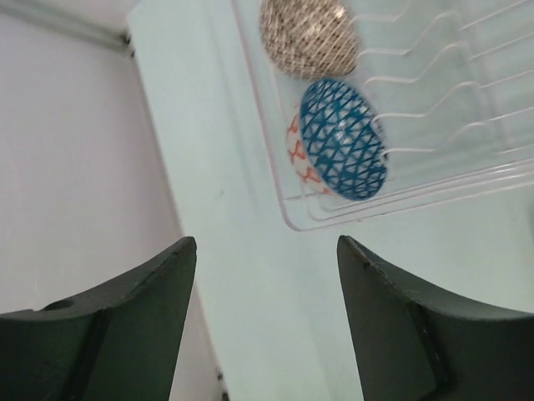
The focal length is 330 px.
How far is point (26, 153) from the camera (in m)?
0.455
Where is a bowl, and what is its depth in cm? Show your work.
Position in the image: (342, 134)
Edges: (319, 80), (366, 198)
Span in the image = √((366 − 319)² + (198 − 80)²) = 127 px
Actual span ≈ 12.1 cm
Depth = focal length × actual span / span in the image = 330 × 12.1 / 127 = 31.4 cm
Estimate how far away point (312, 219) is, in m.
0.420
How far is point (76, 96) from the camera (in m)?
0.547
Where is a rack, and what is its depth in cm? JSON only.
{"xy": [455, 56], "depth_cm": 32.2}
